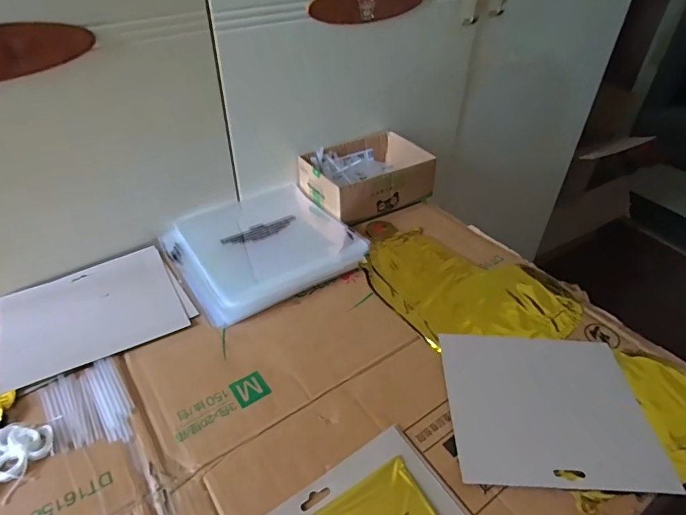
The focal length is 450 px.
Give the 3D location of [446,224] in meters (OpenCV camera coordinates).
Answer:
(0.161, -0.052, 0.711)

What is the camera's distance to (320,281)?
1.946 ft

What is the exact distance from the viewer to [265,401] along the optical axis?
45.5 cm

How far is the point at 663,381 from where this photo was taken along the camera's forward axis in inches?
19.61

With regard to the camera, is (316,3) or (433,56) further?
(433,56)

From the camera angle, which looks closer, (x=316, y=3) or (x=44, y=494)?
(x=44, y=494)

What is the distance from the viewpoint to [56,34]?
463 millimetres

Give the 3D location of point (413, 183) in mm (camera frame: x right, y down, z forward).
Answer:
(112, -117, 718)

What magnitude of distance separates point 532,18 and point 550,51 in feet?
0.307

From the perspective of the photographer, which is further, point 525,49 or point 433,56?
point 525,49

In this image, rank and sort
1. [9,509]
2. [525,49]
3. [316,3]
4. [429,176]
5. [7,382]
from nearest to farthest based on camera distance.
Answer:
[9,509], [7,382], [316,3], [429,176], [525,49]

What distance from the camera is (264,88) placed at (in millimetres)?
709

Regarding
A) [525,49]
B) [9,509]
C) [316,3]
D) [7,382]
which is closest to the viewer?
[9,509]

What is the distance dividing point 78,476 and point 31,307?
251mm

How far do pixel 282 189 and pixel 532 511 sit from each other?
0.565m

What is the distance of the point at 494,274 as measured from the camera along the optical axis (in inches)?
23.64

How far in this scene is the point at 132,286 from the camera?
583 mm

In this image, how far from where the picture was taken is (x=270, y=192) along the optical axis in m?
0.752

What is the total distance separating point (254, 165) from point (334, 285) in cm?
27.0

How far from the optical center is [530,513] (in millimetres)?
386

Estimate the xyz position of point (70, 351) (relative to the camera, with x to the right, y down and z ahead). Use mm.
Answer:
(-301, 104, 497)

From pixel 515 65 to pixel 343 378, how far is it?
109.6 cm
